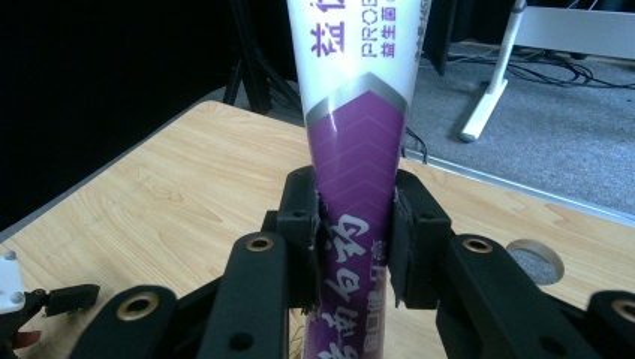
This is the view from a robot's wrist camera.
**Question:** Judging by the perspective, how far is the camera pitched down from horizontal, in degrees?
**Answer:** 45

